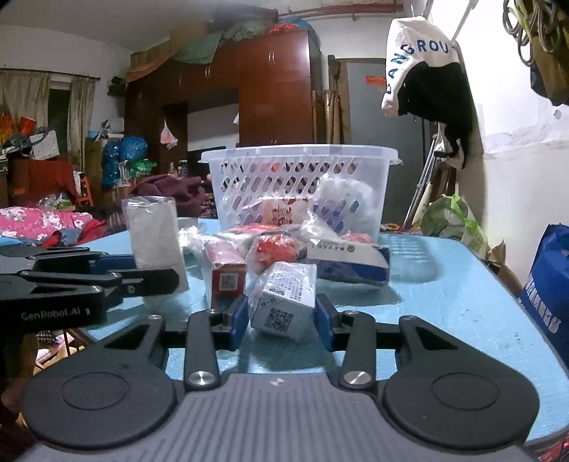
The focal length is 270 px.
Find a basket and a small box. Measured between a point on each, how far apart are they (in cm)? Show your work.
Basket: at (245, 175), depth ≈ 35.5 cm
Small box: at (281, 304), depth ≈ 12.4 cm
Difference across the image ≈ 12.6 cm
Depth difference = 35.5 − 12.4 = 23.1 cm
Total distance = √(difference across the image² + depth difference²) = √(12.6² + 23.1²) = 26.3 cm
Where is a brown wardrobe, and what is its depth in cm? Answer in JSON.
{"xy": [271, 74], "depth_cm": 232.0}
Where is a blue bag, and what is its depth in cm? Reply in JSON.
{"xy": [133, 146], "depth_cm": 278.5}
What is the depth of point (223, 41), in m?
2.367
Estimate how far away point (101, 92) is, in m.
2.885
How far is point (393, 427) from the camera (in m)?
0.039
